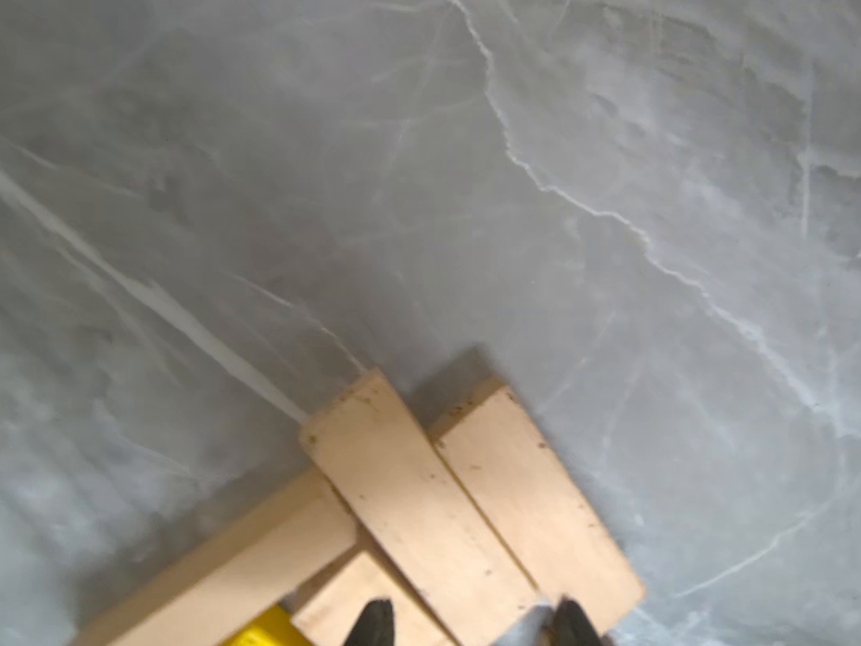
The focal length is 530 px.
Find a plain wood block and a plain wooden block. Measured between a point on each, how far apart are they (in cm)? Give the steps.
Plain wood block: pixel (490, 444), depth ≈ 14.2 cm
Plain wooden block: pixel (364, 441), depth ≈ 13.4 cm
Gap across the image ≈ 3.2 cm
Depth gap = 14.2 - 13.4 = 0.8 cm
Straight-line distance = √(gap across the image² + depth gap²) = √(3.2² + 0.8²) = 3.3 cm
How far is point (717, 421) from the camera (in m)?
0.172
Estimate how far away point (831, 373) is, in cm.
18.0
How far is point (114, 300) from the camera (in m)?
0.130
